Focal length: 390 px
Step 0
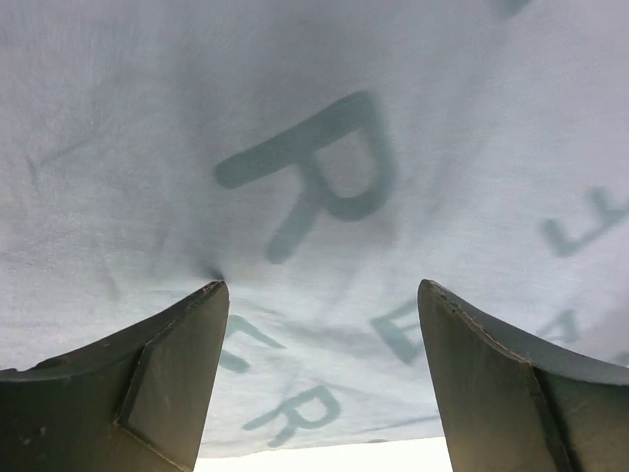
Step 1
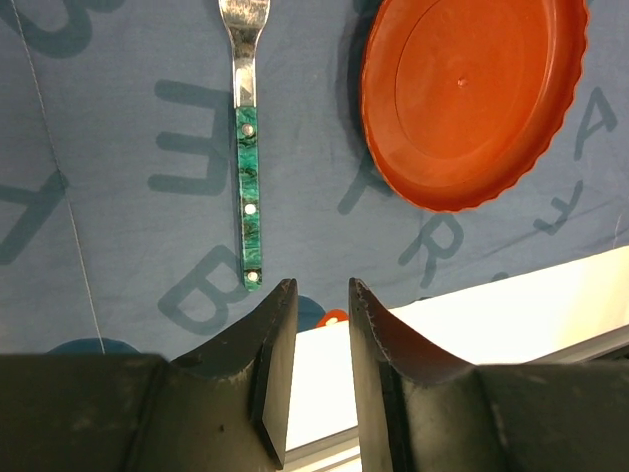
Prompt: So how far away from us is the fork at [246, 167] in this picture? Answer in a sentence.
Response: The camera sees the fork at [246, 167] at a depth of 22.3 cm.

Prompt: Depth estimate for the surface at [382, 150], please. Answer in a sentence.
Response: The z-distance from the camera to the surface at [382, 150] is 25.3 cm.

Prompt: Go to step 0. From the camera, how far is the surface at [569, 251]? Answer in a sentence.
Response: Seen from the camera, the surface at [569, 251] lies at a depth of 20.1 cm.

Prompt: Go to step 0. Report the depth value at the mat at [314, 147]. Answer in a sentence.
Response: The distance from the camera to the mat at [314, 147] comes out to 13.0 cm.

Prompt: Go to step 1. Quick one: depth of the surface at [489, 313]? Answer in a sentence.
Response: From the lens, the surface at [489, 313] is about 37.5 cm away.

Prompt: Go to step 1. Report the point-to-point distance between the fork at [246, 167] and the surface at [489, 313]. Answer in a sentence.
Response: The distance of the fork at [246, 167] from the surface at [489, 313] is about 28.2 cm.

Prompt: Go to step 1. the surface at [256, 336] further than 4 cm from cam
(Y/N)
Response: Y

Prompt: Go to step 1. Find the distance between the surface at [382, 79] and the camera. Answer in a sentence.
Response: The estimated depth of the surface at [382, 79] from the camera is 23.4 cm.

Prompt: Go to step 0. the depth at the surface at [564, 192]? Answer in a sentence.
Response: The z-distance from the camera to the surface at [564, 192] is 17.2 cm.

